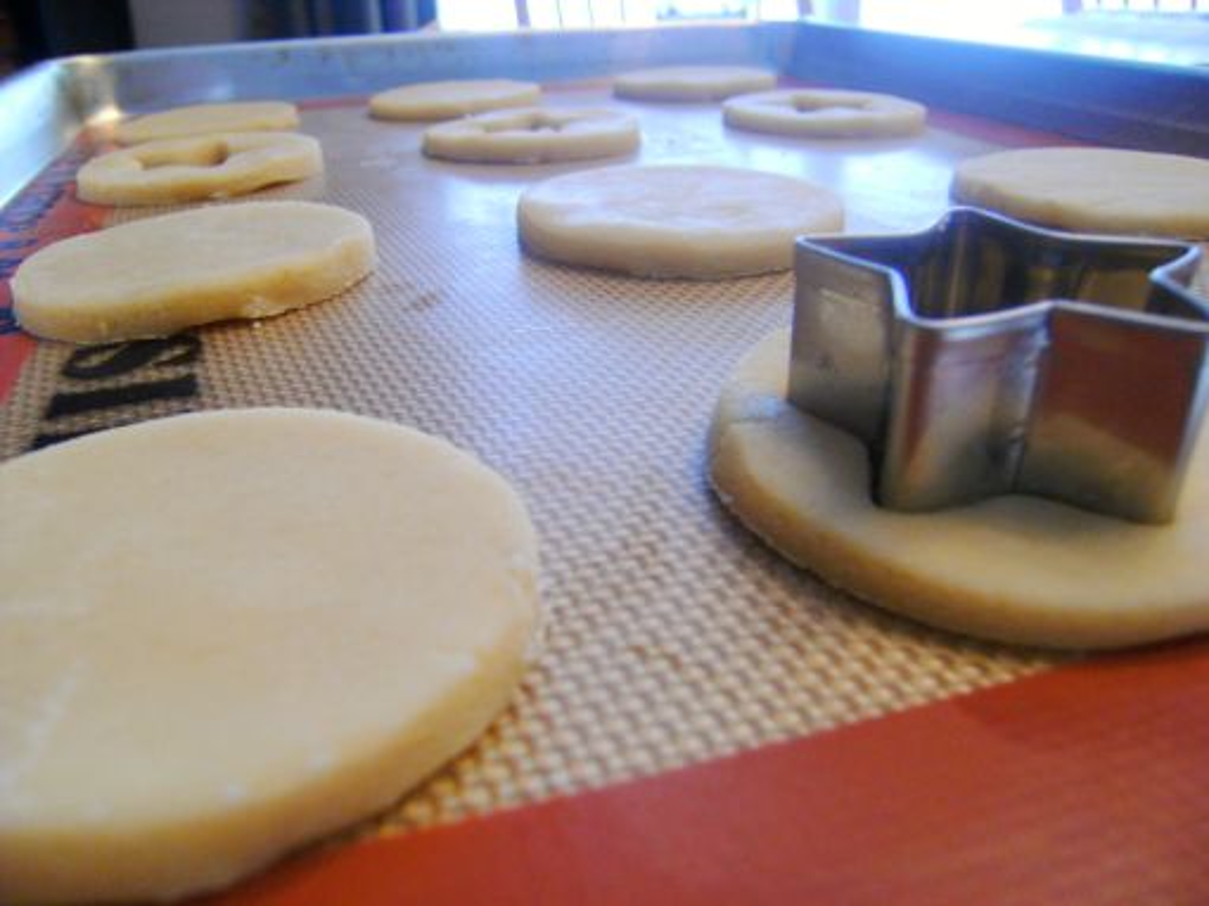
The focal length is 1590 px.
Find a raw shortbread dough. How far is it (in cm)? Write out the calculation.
Pixel: (193, 269)
Edges: (17, 297), (373, 240)
Apparent span = √((373 − 17)² + (297 − 240)²) = 361 px
Actual span ≈ 6.4 cm
Distance = focal length × actual span ÷ apparent span = 1590 × 6.4 ÷ 361 = 28.2 cm
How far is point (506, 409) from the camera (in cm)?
25.0
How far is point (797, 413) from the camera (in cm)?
22.7
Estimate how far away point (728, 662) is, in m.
0.202
